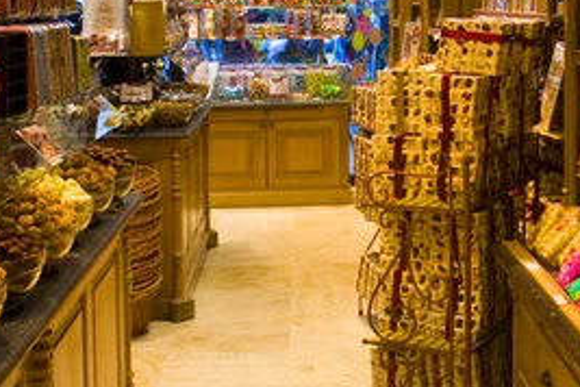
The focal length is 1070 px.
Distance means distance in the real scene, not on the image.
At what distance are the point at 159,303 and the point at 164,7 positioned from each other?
5.67ft

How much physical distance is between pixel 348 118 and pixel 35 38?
6.02 m

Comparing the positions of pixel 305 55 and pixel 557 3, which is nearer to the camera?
pixel 557 3

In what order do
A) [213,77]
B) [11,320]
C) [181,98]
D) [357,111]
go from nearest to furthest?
[11,320] < [357,111] < [181,98] < [213,77]

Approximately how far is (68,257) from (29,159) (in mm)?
440

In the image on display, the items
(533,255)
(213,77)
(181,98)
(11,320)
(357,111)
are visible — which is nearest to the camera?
(11,320)

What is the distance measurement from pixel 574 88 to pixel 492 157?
433 mm

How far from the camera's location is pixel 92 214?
401cm

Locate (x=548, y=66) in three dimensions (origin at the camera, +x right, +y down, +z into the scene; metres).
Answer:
(1.00, -0.49, 4.07)

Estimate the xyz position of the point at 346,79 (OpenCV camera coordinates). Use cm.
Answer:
(51, -103, 967)

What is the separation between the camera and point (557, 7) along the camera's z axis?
3998 mm

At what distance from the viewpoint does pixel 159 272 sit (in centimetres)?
629

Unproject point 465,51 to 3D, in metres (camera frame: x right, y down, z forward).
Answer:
(0.64, -0.52, 3.85)

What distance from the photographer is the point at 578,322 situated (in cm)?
277

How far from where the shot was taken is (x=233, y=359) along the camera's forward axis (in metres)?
5.64

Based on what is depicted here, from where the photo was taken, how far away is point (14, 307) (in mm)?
2911

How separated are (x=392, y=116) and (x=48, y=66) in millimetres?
1228

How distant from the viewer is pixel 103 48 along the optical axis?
613 centimetres

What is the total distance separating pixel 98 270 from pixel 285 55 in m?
6.48

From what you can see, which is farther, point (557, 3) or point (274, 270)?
point (274, 270)

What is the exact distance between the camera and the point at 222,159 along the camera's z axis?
9.46 meters

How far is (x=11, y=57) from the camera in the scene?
3.42 meters

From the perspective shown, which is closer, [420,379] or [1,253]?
[1,253]
